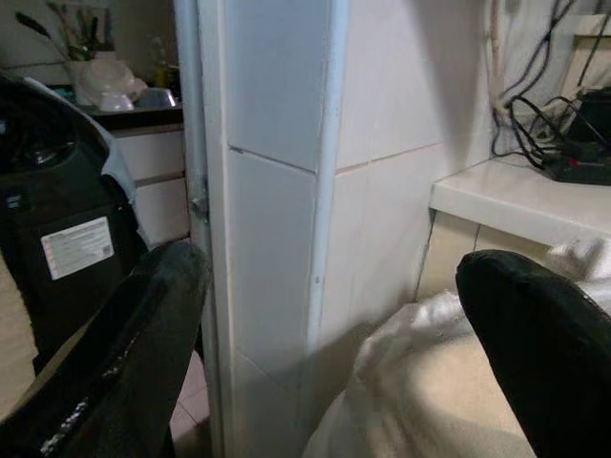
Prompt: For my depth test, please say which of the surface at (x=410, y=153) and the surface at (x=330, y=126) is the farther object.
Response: the surface at (x=410, y=153)

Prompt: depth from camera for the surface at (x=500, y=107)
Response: about 0.549 metres

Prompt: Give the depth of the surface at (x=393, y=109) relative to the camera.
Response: about 0.351 metres

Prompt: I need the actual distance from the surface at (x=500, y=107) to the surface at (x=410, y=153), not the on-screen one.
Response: about 0.239 metres

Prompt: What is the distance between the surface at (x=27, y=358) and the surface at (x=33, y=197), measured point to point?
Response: about 0.154 metres

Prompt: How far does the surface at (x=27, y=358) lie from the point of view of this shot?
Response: about 0.363 metres

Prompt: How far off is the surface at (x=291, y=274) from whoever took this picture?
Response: about 0.372 metres

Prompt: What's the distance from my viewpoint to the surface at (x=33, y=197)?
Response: about 0.342 metres

